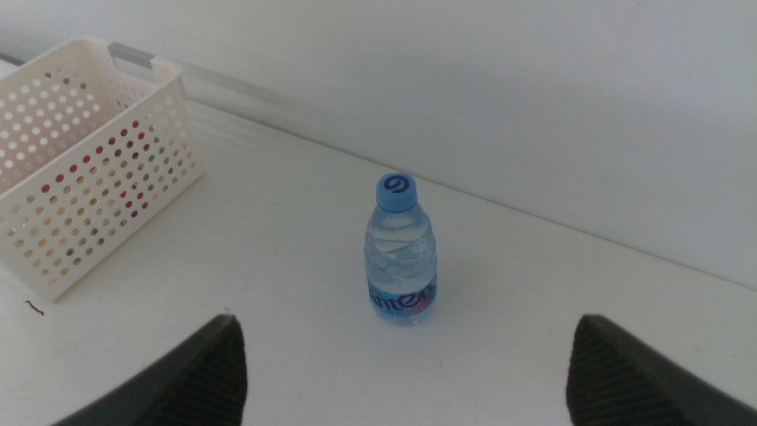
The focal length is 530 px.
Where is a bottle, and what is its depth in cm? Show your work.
Position in the image: (400, 241)
Edge pixels: (364, 249), (435, 249)
Apparent size = 435 - 364 = 71 px
Physical size ≈ 6.0 cm
Depth = focal length × physical size / apparent size = 530 × 6.0 / 71 = 44.8 cm
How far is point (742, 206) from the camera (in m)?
0.475
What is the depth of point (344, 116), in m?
0.678
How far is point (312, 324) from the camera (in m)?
0.526
